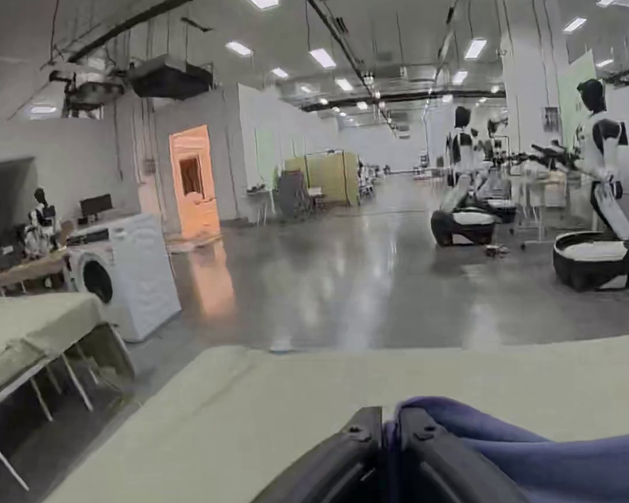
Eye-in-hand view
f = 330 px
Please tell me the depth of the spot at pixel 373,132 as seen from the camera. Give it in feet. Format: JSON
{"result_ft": 24.2}
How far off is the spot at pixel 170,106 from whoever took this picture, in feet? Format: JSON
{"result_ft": 22.4}
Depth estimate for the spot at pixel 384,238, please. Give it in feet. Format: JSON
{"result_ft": 14.5}
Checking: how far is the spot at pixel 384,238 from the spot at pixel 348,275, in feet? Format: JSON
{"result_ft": 4.9}
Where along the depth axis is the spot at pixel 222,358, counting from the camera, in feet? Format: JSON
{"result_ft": 3.1}
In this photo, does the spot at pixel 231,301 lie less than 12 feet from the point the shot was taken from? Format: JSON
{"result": true}
